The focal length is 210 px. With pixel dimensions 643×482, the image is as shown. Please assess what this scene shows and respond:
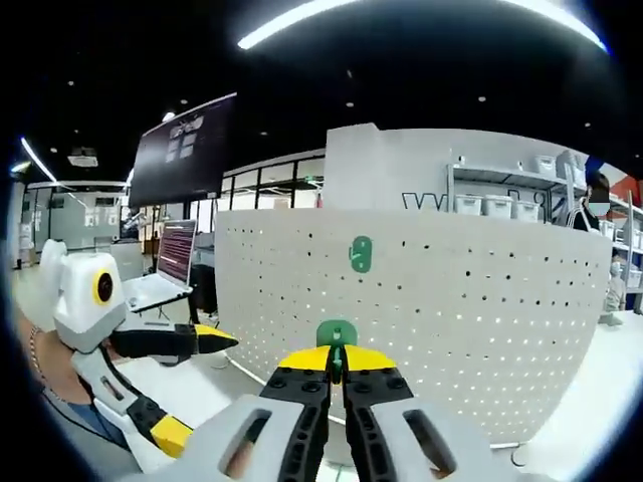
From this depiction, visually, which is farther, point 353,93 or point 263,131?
point 263,131

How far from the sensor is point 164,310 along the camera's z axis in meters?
0.821

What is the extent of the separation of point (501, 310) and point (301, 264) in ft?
0.896

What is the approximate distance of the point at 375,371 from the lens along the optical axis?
0.077m

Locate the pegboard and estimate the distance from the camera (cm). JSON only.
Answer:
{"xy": [452, 311], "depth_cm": 20.9}

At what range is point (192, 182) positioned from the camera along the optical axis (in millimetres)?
525

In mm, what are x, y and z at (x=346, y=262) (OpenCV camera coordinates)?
(15, 20, 271)

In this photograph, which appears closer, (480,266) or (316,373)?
(316,373)

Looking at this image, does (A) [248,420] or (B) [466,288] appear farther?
(B) [466,288]

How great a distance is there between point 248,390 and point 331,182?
2782mm

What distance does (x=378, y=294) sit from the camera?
9.93 inches

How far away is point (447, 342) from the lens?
0.695 feet

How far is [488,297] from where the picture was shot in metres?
0.188

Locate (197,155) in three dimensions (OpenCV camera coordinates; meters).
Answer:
(-0.426, -0.287, 0.517)

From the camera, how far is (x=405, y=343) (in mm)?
237

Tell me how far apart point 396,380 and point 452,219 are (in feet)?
0.628

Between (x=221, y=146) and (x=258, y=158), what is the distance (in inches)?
162.71

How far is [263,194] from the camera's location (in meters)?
4.279
